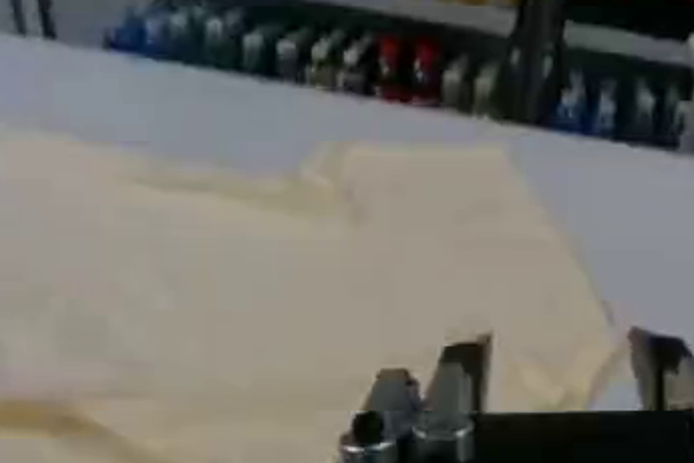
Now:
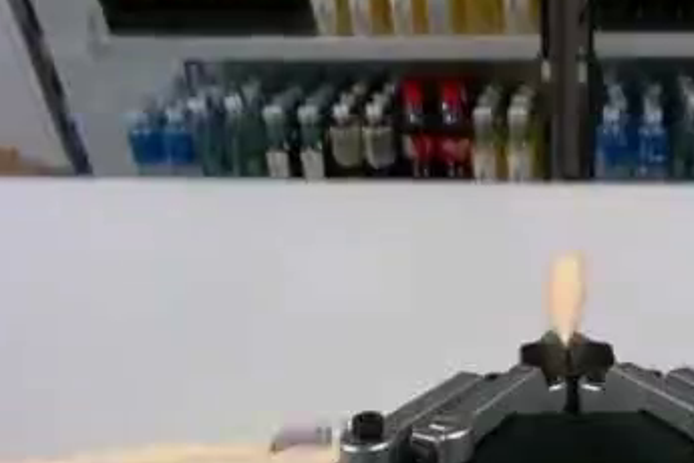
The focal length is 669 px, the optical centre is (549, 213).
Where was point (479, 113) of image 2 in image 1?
[449, 77]
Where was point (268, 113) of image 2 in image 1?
[247, 41]
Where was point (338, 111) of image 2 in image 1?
[316, 51]
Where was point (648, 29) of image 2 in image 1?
[614, 27]
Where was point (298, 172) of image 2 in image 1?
hidden
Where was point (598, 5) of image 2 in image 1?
out of view
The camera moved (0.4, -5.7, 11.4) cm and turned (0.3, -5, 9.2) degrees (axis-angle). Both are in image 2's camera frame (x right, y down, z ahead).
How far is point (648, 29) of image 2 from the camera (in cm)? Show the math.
In image 1: (614, 27)
Lens distortion: small
Without the rotation = (614, 27) rotated by (-0.3, 5, -9.2) degrees = (642, 16)
Disparity in y = 16 - 29 = -13 px
Pixels from centre = 16 - 213 = -197 px
Depth = (focal length * move down - pixels from centre * move ahead) / disparity = (669 * (-5.7) - (-197) * 11.4) / (-13) = (-3813.3 - (-2245.8)) / (-13) = -1567.5 / (-13) = 120.6 cm
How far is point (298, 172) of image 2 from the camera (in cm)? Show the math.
In image 1: hidden, so can't triangulate
Depth ≈ 141.1 cm
